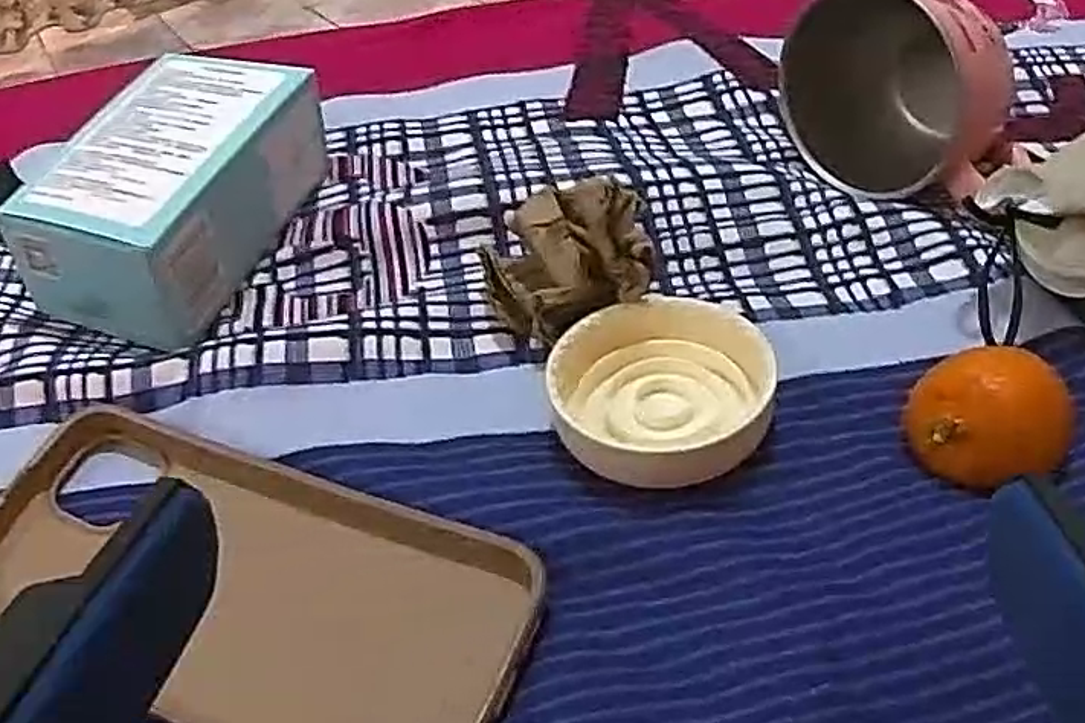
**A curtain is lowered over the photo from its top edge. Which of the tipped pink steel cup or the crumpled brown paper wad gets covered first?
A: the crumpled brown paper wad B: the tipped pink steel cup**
B

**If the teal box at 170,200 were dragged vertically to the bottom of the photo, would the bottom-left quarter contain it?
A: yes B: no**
A

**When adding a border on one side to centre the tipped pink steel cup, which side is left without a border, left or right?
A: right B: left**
B

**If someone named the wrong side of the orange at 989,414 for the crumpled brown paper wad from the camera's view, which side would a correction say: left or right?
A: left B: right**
A

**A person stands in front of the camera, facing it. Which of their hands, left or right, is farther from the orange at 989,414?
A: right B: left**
A

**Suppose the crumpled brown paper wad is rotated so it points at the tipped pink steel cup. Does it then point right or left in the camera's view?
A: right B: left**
A

